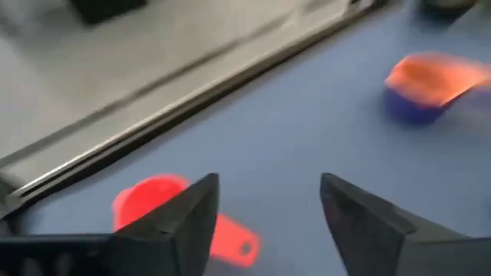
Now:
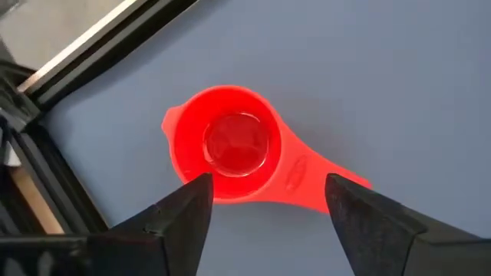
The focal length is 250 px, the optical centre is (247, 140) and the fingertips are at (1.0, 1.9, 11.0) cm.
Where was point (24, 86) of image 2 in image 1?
[14, 190]
